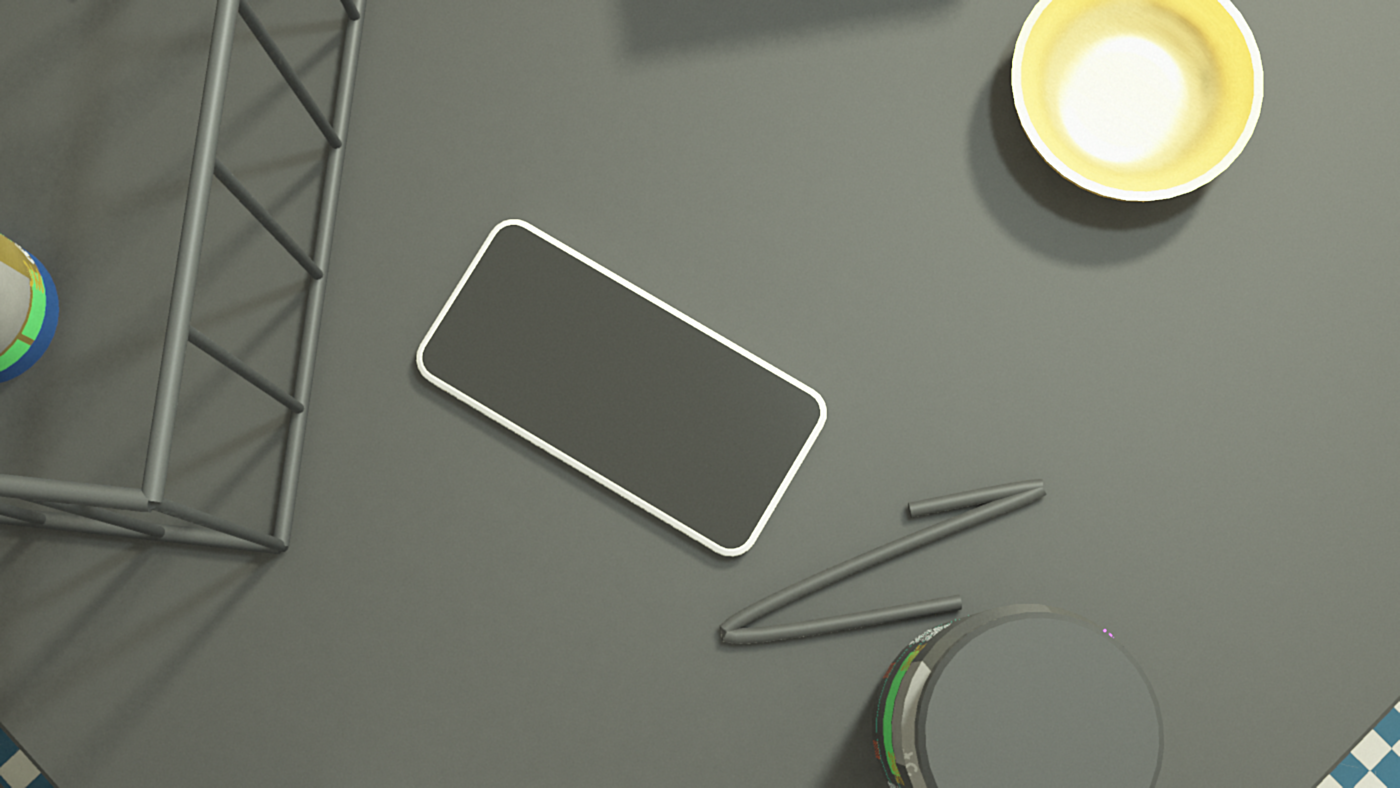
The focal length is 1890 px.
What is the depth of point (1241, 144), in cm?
70.5
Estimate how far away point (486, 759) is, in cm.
70.0
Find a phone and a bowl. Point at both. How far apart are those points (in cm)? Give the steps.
Phone: pixel (622, 387), depth ≈ 71.3 cm
Bowl: pixel (1137, 92), depth ≈ 73.4 cm
Difference in the image plane ≈ 23.0 cm
Depth difference = 73.4 − 71.3 = 2.1 cm
Straight-line distance = √(difference in the image plane² + depth difference²) = √(23.0² + 2.1²) = 23.1 cm
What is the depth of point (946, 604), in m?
0.70
